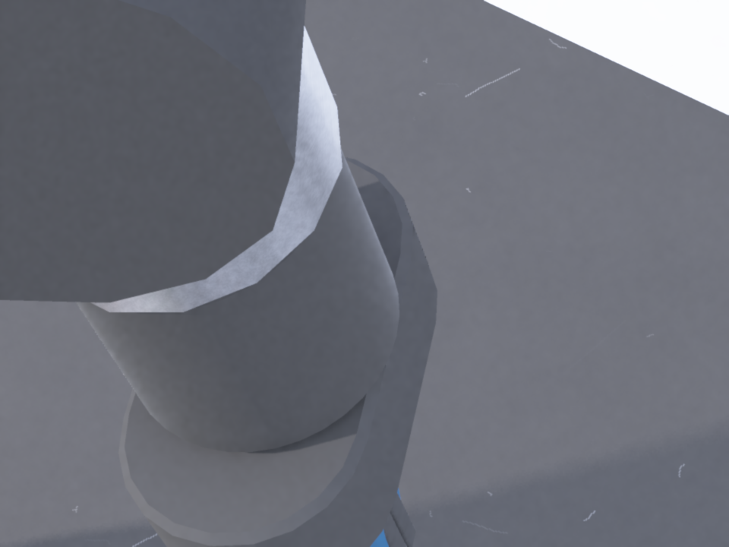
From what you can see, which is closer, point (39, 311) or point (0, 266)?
point (0, 266)

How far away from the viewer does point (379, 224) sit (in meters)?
0.46

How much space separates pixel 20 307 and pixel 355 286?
1.558ft

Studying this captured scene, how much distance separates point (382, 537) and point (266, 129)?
0.23 metres

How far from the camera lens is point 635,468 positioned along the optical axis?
2.696 ft

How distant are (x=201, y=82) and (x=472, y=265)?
58.1 cm

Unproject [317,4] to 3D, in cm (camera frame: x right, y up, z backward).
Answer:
(-2.2, 12.7, -95.6)

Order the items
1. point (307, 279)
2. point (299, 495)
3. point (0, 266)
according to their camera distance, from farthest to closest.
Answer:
point (299, 495), point (307, 279), point (0, 266)

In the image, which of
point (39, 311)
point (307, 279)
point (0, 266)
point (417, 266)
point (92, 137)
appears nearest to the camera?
point (92, 137)

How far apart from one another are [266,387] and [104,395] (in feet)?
1.44

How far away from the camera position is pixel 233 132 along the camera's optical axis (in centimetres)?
31.0

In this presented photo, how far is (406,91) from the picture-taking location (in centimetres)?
92.8

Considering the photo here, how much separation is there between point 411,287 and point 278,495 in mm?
60

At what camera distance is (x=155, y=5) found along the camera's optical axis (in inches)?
11.31

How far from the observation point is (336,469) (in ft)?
1.40

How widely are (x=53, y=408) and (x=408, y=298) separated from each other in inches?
16.10

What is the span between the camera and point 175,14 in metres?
0.29

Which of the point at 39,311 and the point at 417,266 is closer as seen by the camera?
the point at 417,266

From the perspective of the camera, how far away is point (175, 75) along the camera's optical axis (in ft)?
0.98

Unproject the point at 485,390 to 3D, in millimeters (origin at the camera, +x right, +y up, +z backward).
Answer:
(50, -49, -841)

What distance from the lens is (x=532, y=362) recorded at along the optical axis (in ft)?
2.79

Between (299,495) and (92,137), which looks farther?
(299,495)

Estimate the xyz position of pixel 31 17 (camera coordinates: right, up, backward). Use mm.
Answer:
(-48, 37, -289)
